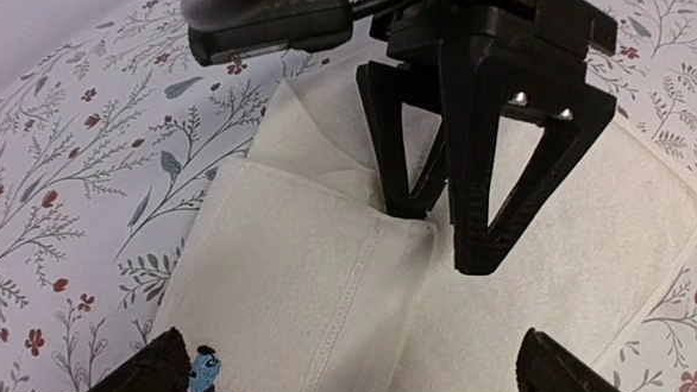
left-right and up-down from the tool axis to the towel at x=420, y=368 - 28 mm right; 60 mm down
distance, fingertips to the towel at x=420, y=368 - 76 mm
